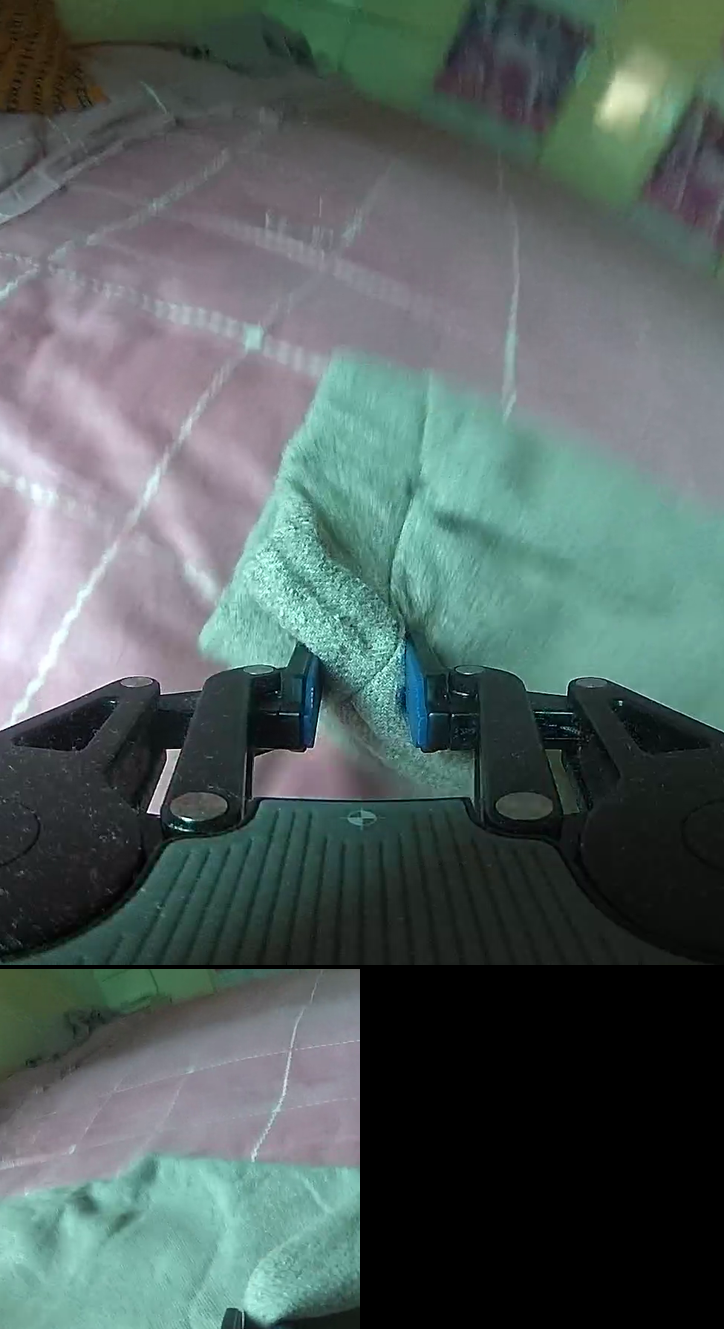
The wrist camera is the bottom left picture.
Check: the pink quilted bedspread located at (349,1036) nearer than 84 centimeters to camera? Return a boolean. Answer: true
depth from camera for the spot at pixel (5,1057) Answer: 137.1 centimeters
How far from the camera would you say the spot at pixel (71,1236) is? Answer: 33.2 centimeters
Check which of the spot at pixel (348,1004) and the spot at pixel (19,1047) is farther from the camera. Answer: the spot at pixel (19,1047)
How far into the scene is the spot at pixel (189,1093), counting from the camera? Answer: 54.6 centimeters
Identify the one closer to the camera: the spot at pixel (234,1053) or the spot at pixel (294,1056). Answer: the spot at pixel (294,1056)
